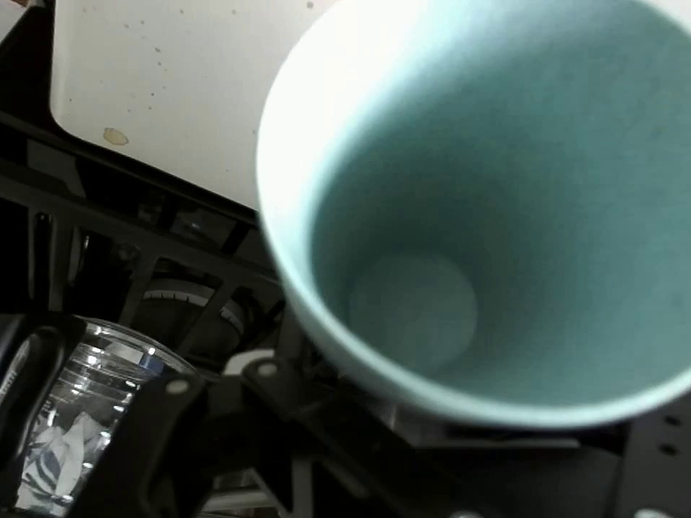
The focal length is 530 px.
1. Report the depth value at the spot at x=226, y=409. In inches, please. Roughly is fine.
I'd estimate 4 in.
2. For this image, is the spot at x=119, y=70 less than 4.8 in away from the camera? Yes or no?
no
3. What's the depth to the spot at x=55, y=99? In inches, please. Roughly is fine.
Around 11 in.
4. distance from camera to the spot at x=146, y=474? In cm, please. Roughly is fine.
About 9 cm from the camera.
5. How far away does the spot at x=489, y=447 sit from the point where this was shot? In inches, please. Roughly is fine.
About 4 in from the camera.
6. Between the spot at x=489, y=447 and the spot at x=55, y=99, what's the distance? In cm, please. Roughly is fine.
Close to 28 cm.
